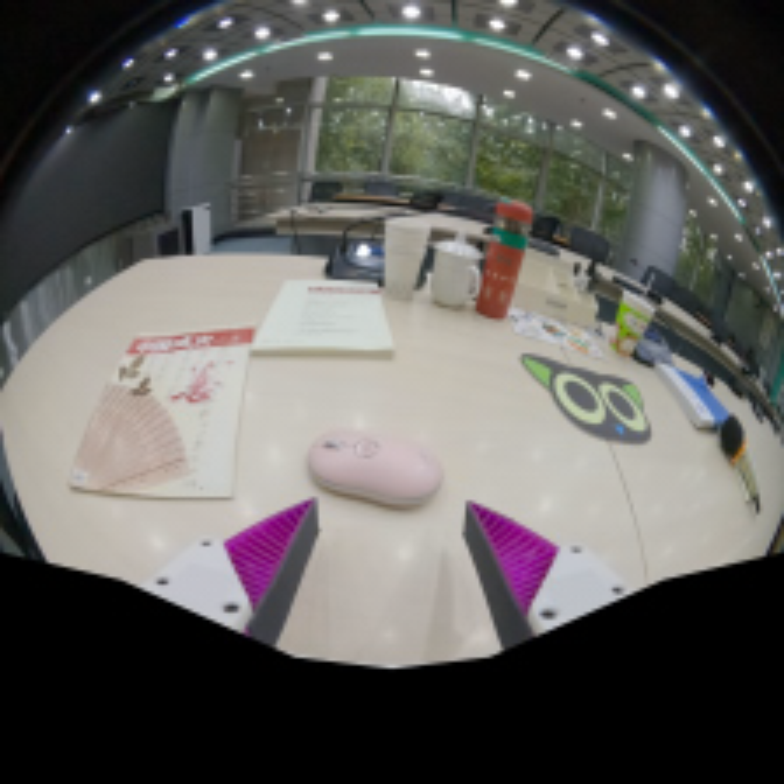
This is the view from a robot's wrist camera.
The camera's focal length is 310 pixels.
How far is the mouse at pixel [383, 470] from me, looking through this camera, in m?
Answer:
Close to 0.219 m.
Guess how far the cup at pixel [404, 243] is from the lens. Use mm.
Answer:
That's 467 mm.
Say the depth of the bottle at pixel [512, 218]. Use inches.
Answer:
It's roughly 16.7 in from the lens.
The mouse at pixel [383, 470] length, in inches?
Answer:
I'd guess 4.0 in.
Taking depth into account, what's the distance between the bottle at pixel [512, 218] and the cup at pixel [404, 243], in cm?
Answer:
Close to 19.1 cm.
